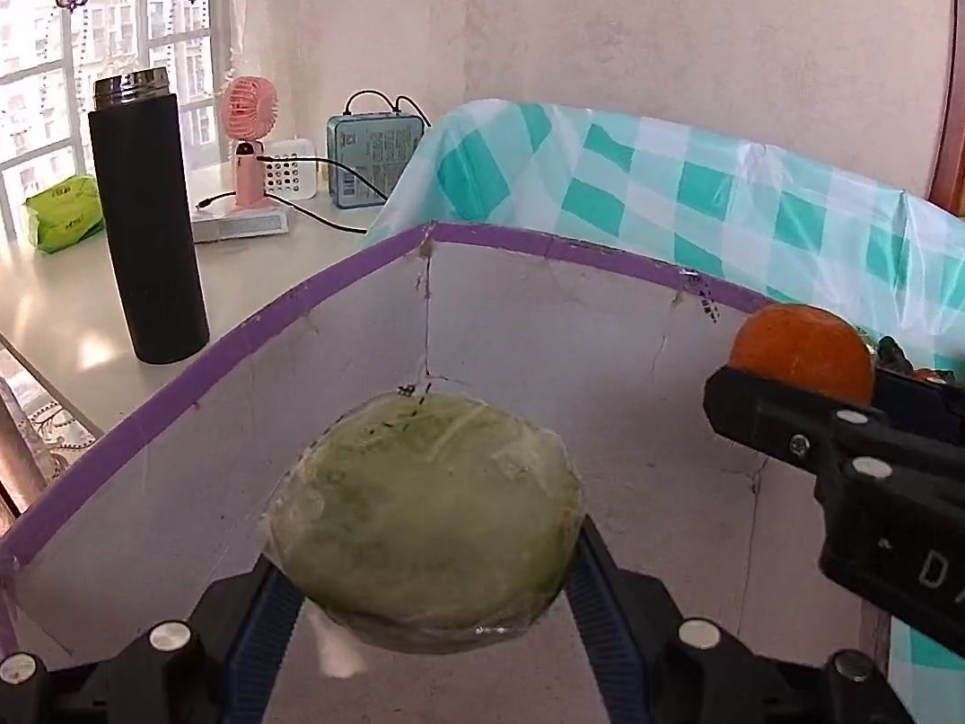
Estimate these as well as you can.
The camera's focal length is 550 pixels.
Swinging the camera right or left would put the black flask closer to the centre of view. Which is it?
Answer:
Left
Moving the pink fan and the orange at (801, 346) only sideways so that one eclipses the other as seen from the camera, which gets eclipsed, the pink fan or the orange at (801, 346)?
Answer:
The pink fan
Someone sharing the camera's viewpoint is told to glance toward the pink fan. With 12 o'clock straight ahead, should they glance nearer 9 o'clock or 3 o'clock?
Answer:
9 o'clock
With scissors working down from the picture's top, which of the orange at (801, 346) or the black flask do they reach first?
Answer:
The black flask
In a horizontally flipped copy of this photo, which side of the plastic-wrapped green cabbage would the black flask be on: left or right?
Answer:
Right
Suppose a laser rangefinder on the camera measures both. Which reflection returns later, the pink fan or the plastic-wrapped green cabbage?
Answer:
The pink fan
